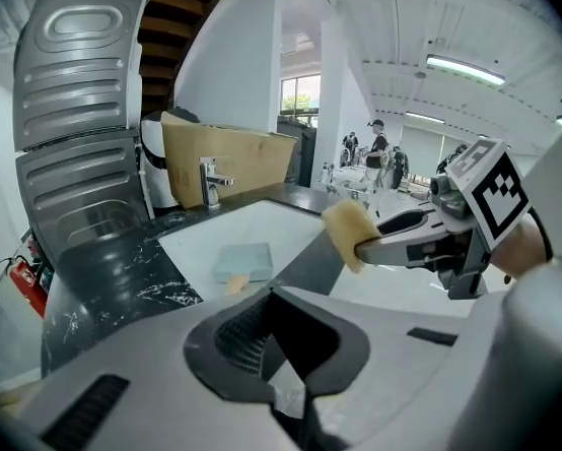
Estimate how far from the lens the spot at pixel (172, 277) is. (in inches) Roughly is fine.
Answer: 9
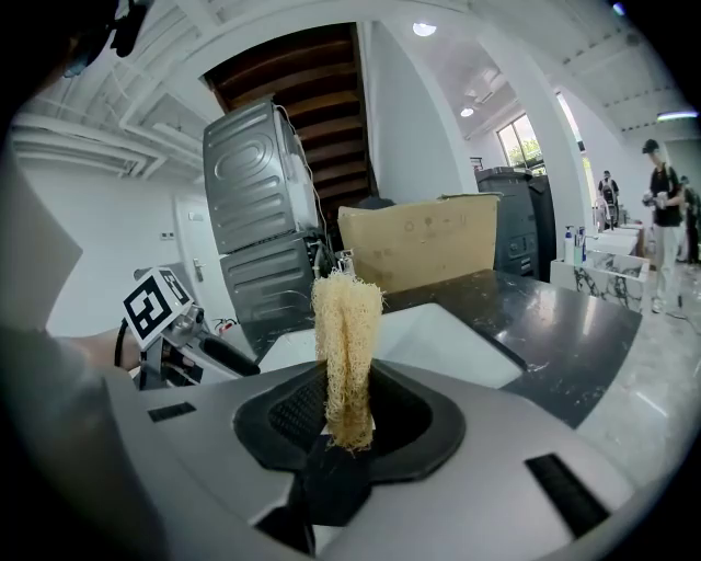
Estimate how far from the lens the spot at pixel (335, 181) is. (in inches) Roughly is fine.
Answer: 80
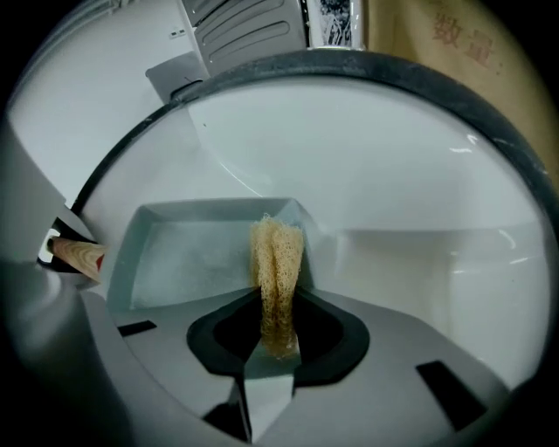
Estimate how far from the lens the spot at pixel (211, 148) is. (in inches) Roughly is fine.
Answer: 7
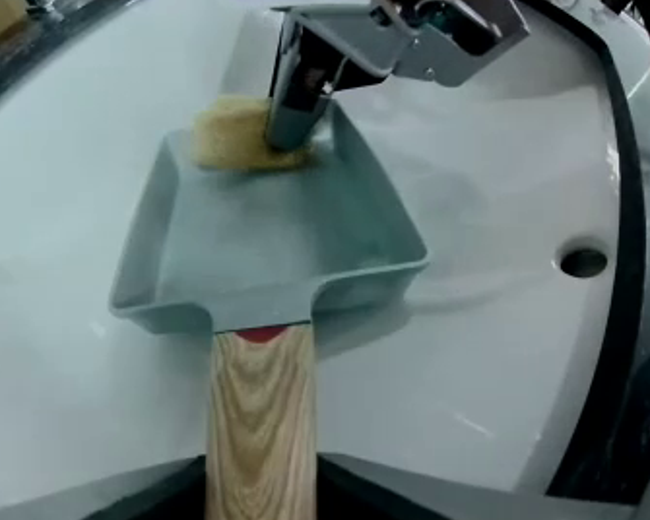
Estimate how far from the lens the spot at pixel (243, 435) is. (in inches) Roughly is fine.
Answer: 3
